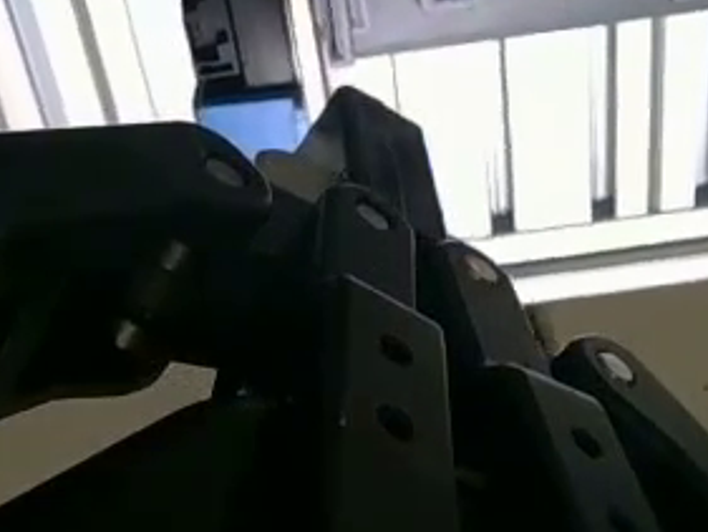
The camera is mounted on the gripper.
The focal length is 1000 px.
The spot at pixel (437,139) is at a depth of 35.9cm.
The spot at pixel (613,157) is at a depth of 36.8cm.
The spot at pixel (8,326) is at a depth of 9.5cm.
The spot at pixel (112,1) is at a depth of 32.1cm.
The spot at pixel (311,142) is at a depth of 14.4cm.
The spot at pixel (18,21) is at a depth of 32.4cm.
